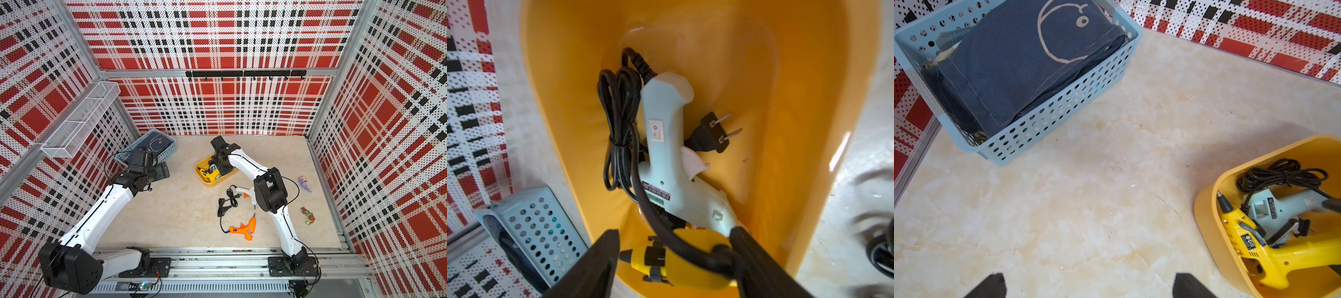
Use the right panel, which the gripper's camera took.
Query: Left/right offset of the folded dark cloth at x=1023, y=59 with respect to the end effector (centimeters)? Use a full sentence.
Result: Measured sideways from the fingers, the position of the folded dark cloth at x=1023, y=59 is 8.9 cm to the left.
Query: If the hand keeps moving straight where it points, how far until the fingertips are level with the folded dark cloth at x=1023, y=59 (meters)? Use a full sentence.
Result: Only counting the approach direction, the folded dark cloth at x=1023, y=59 is forward of the fingertip plane by 0.246 m.
